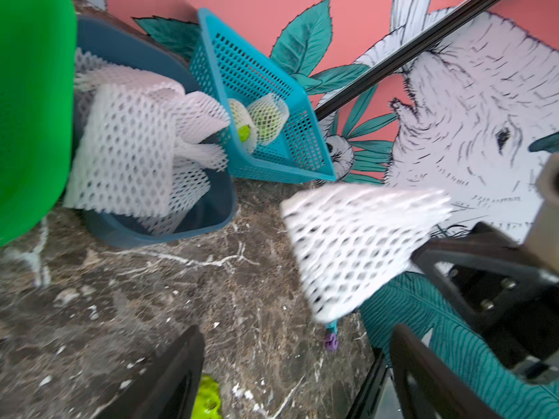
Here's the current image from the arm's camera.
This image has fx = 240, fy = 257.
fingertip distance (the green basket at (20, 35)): 33 centimetres
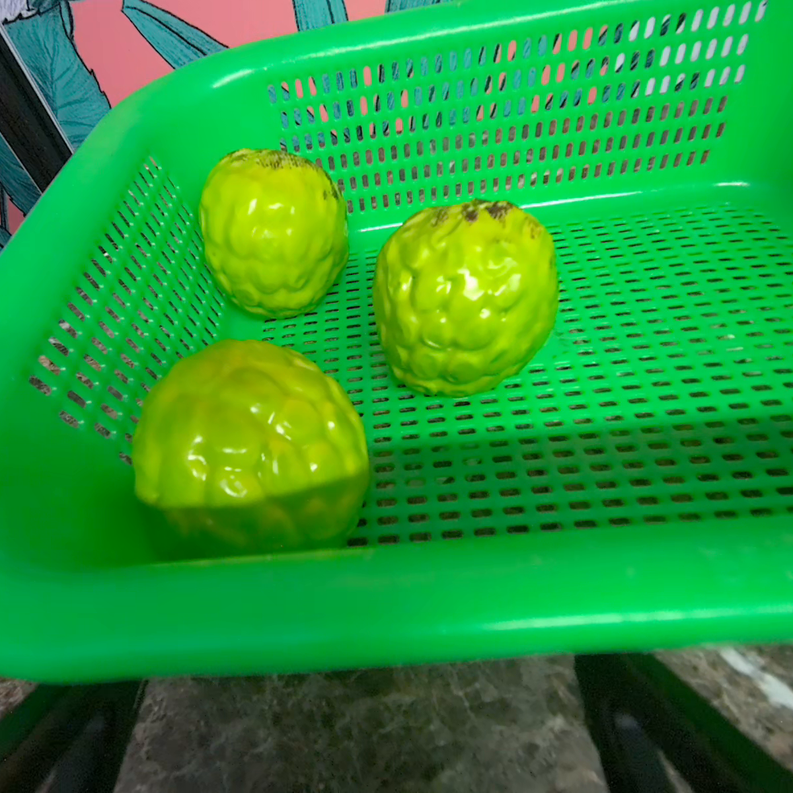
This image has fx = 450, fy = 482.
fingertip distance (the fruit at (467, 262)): 12 centimetres
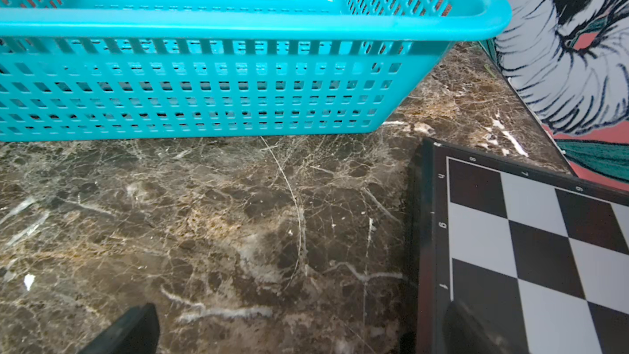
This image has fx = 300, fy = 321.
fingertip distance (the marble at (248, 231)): 9 centimetres
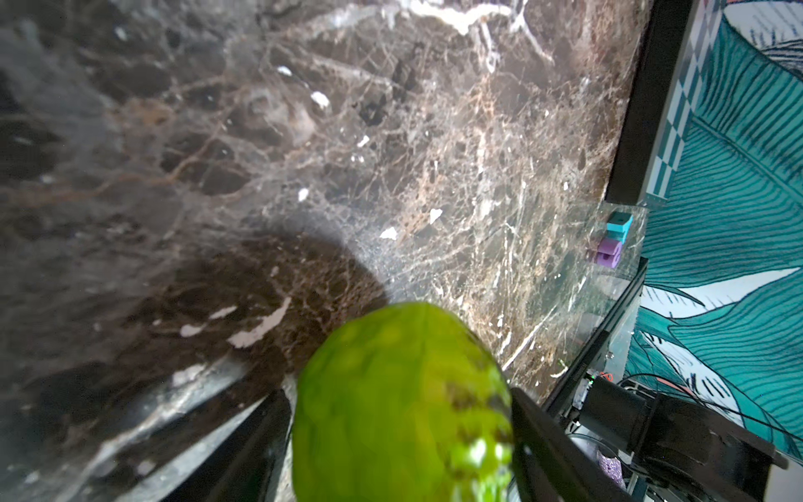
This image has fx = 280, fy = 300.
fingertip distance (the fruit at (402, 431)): 3 centimetres
